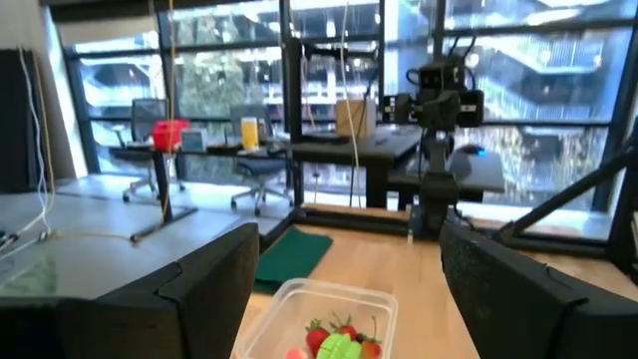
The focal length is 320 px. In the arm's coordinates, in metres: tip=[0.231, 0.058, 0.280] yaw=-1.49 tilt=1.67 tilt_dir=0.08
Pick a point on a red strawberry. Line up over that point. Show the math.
Red strawberry: pixel (317, 333)
Going straight down, the gripper lands: below the picture
Error right in the picture ≈ -0.017 m
Error up in the picture ≈ 0.274 m
Picture right, in the arm's axes = (cos(yaw), sin(yaw)) = (cos(-1.49), sin(-1.49)) = (0.081, -0.997)
Picture up, in the arm's axes = (-sin(yaw), cos(yaw)) = (0.997, 0.081)
Move = error right * picture right + error up * picture up = -0.017 * (0.081, -0.997) + 0.274 * (0.997, 0.081) = (0.272, 0.039) m
Target = tip + move = (0.231, 0.058) + (0.272, 0.039) = (0.503, 0.097) m
Length of the move = sqrt(0.272^2 + 0.039^2) = 0.275 m
Lined up before the move (within 0.02 m)? 0.275 >= 0.02, so no
